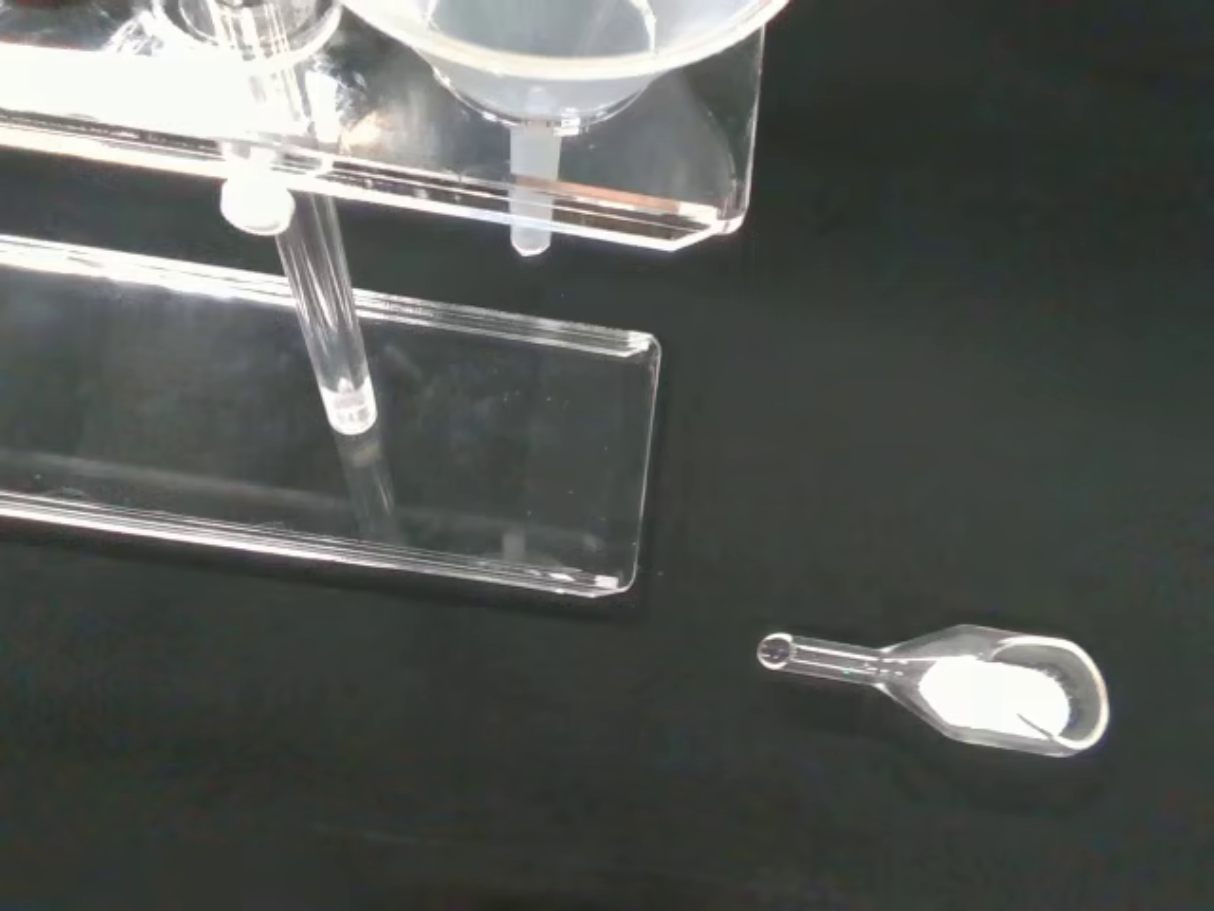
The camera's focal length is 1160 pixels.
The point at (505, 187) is eighteen centimetres above the table.
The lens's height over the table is thirty-five centimetres.
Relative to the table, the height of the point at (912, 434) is zero centimetres.
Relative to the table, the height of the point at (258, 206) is fifteen centimetres.
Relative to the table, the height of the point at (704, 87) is eighteen centimetres.
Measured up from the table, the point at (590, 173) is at eighteen centimetres.
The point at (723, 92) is eighteen centimetres above the table.
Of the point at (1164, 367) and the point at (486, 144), the point at (1164, 367) is lower.
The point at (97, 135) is eighteen centimetres above the table.
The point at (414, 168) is eighteen centimetres above the table.
